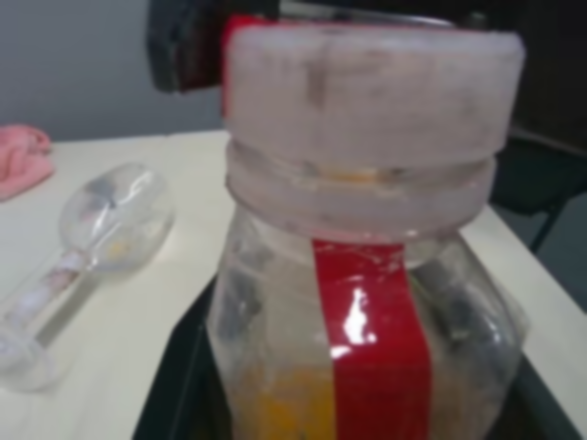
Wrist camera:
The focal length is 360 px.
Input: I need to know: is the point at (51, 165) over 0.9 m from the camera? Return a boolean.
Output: false
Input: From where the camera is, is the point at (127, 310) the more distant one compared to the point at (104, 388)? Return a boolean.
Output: true
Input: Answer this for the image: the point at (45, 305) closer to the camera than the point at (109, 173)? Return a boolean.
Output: true
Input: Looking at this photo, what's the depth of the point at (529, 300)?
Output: It's roughly 0.245 m from the lens.
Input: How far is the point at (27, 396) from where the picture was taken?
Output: The camera is 0.210 m from the point at (27, 396).
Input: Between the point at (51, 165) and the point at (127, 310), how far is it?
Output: Close to 0.379 m.
